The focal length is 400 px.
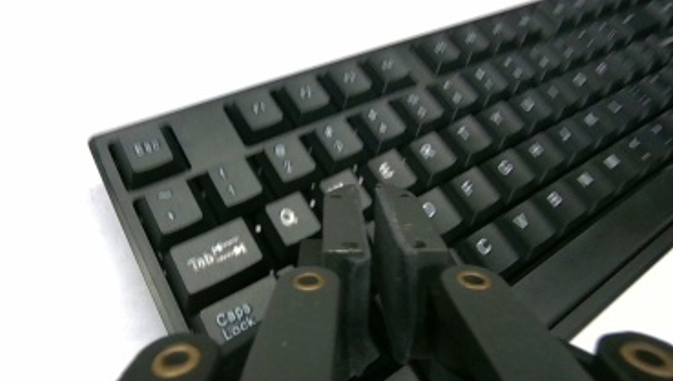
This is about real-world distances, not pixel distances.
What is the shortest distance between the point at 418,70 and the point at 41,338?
0.156 meters

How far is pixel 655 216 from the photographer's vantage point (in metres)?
0.149

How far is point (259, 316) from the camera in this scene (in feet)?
0.336

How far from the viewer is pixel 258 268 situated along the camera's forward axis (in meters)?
0.111

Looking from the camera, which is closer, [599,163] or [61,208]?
[61,208]

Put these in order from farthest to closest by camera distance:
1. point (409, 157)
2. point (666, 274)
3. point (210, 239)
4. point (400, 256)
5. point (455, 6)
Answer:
point (455, 6) → point (666, 274) → point (409, 157) → point (210, 239) → point (400, 256)

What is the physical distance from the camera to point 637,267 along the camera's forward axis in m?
0.140

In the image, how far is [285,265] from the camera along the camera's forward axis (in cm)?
11.4

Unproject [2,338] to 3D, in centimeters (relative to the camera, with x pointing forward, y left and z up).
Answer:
(10.5, 8.9, -4.0)

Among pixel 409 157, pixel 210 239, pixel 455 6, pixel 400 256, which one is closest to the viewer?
pixel 400 256

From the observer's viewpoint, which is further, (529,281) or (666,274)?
(666,274)

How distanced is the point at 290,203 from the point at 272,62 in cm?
8.5

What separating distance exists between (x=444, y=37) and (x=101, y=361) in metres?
0.173

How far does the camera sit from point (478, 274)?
70 mm

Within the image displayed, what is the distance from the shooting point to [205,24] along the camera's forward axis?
0.181 m

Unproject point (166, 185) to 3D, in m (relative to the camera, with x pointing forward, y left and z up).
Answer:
(0.115, 0.050, 0.002)

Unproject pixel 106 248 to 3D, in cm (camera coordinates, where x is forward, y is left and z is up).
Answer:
(12.3, 7.2, -1.8)

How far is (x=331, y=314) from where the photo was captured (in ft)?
0.199

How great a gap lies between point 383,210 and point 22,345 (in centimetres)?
10.3

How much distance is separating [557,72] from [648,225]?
7.7 cm

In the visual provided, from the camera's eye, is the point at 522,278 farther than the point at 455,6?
No

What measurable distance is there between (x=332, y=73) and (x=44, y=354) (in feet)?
0.407

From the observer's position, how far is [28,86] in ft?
0.480
